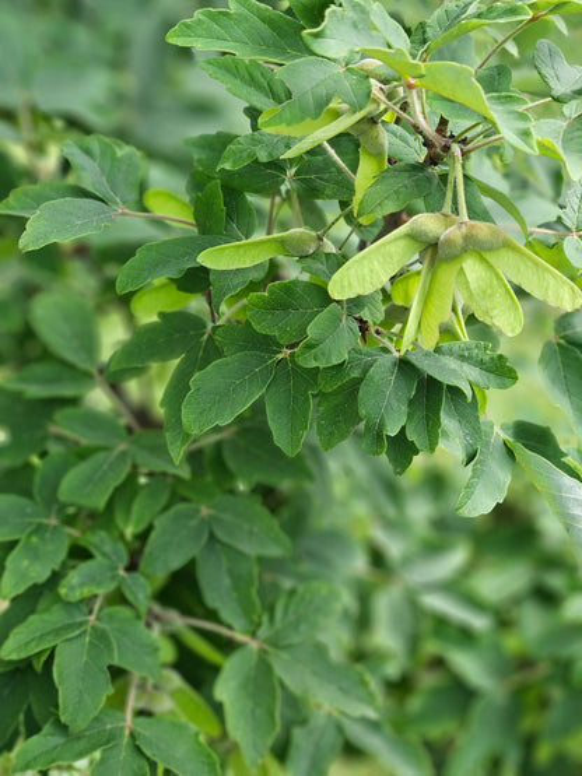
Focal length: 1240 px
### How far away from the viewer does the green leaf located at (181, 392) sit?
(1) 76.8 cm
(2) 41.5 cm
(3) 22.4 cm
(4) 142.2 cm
2

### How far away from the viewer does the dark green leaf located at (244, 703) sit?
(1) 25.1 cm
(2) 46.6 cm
2

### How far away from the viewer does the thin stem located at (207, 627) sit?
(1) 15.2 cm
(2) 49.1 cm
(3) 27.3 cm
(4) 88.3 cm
2

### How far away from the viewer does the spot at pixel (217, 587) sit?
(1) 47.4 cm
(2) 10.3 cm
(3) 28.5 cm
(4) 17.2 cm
1

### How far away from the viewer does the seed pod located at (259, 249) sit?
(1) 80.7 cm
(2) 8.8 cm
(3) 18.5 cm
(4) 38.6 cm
4

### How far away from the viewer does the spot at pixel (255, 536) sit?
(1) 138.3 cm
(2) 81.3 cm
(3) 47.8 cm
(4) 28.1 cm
3

